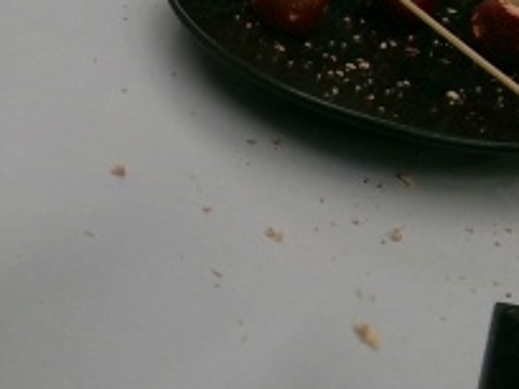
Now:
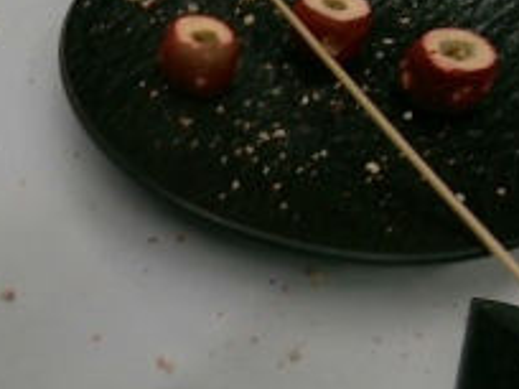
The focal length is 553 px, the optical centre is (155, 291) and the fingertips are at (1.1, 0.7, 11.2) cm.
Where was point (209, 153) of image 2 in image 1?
[305, 71]
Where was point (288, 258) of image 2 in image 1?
[380, 163]
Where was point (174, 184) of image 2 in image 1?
[279, 78]
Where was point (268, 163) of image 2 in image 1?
[359, 84]
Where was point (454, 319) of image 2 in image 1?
out of view
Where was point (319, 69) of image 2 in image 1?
[394, 23]
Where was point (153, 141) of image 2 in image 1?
[255, 54]
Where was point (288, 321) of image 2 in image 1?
[386, 211]
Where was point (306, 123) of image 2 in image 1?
[386, 61]
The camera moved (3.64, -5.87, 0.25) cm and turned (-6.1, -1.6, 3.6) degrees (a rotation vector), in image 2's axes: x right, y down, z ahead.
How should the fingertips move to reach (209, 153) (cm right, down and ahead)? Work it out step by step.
Same point in image 1: (305, 71)
Lens distortion: small
Without the rotation = (305, 71) rotated by (6.1, 1.6, -3.6) degrees = (313, -13)
Parallax in y = -13 - 153 = -166 px
Pixels from centre = -13 - 291 = -304 px
Depth = (focal length × move down - pixels from centre × move ahead) / parallax = (553 × (-5.87) - (-304) × 0.25) / (-166) = (-3246.11 - (-76)) / (-166) = -3170.11 / (-166) = 19.1 cm
Right of the camera = (x - centre x) × depth / focal length = (209 - 155) × 19.1 / 553 = 1.9 cm
Down from the camera = (y - centre y) × depth / focal length = (153 - 291) × 19.1 / 553 = -4.8 cm
From the fingertips = (right, down, depth) - fingertips = (1.9, -4.8, 19.1) - (1.1, 0.7, 11.2) = (0.8, -5.5, 7.9) cm
Between the fingers? no
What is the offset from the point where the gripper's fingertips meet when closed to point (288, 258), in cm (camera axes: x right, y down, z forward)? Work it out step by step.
Same point in image 1: (380, 163)
Lens distortion: small
Without the rotation = (380, 163) rotated by (6.1, 1.6, -3.6) degrees = (395, 82)
Parallax in y = 82 - 258 = -176 px
Pixels from centre = 82 - 291 = -209 px
Depth = (focal length × move down - pixels from centre × move ahead) / parallax = (553 × (-5.87) - (-209) × 0.25) / (-176) = (-3246.11 - (-52.25)) / (-176) = -3193.86 / (-176) = 18.1 cm
Right of the camera = (x - centre x) × depth / focal length = (288 - 155) × 18.1 / 553 = 4.4 cm
Down from the camera = (y - centre y) × depth / focal length = (258 - 291) × 18.1 / 553 = -1.1 cm
From the fingertips = (right, down, depth) - fingertips = (4.4, -1.1, 18.1) - (1.1, 0.7, 11.2) = (3.3, -1.8, 6.9) cm
Between the fingers? no
